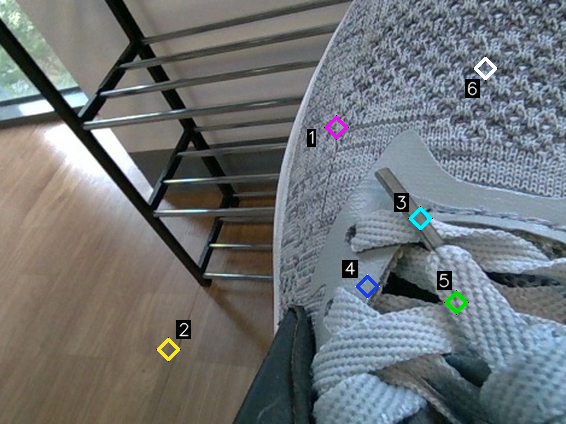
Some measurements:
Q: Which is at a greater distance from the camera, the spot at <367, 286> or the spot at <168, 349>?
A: The spot at <168, 349> lies farther out.
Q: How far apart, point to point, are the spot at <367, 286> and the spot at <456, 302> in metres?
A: It's about 0.015 m.
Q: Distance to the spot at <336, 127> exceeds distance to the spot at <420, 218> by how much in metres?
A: 0.030 m.
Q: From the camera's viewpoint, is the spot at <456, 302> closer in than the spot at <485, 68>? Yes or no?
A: yes
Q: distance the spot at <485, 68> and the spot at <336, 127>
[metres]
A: approx 0.035 m
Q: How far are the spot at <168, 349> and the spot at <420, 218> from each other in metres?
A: It's about 0.832 m.
